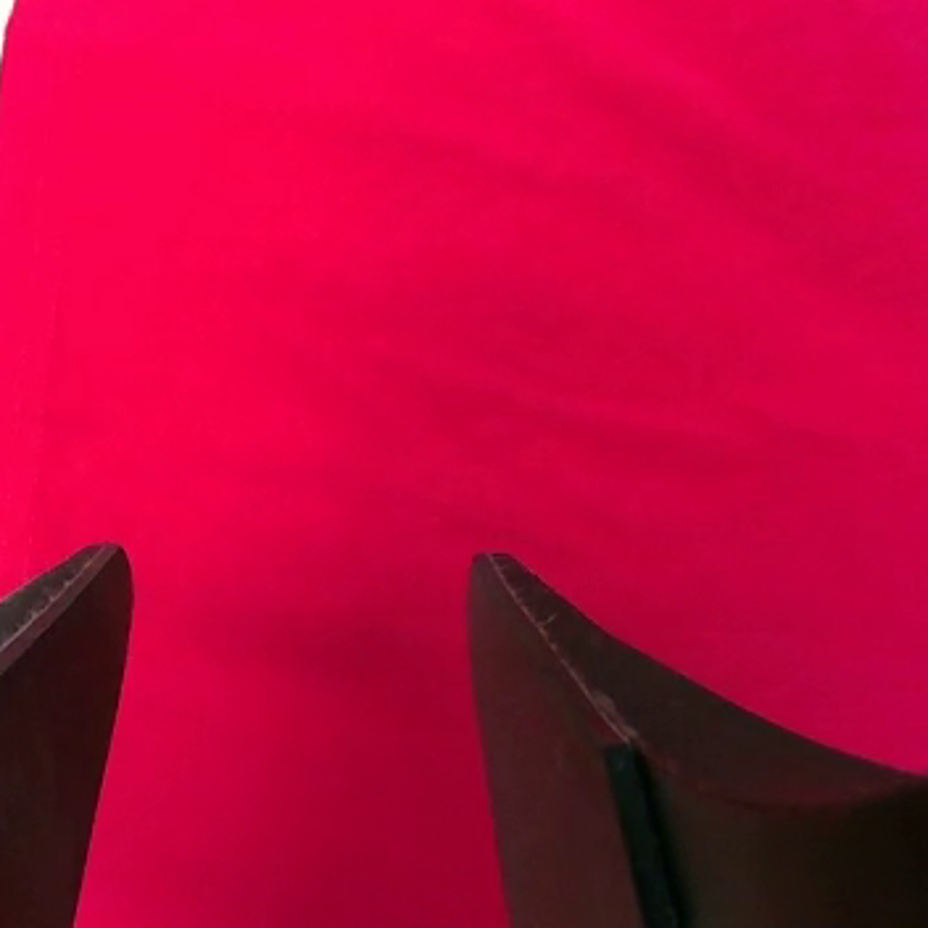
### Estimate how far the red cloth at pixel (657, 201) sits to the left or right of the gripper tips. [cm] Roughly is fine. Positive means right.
+8

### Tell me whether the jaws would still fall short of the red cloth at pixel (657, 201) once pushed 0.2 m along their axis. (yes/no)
no

